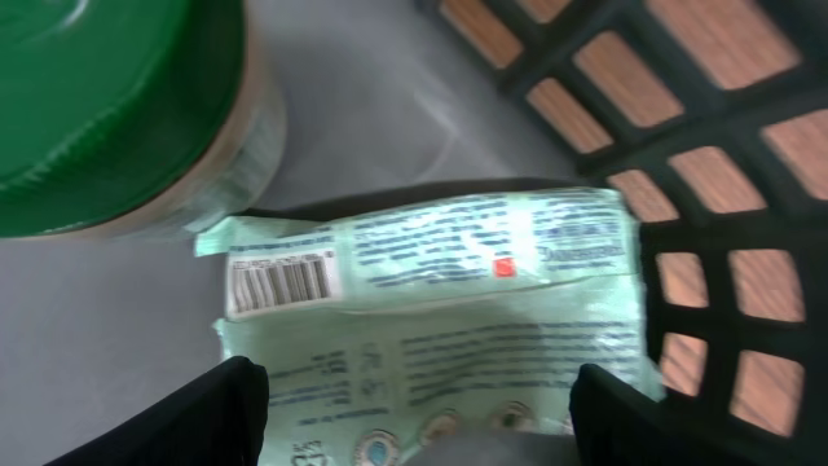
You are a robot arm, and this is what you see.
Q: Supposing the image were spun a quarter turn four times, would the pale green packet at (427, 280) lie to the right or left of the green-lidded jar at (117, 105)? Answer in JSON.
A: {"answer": "right"}
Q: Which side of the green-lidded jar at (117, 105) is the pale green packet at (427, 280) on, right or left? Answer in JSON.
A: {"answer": "right"}
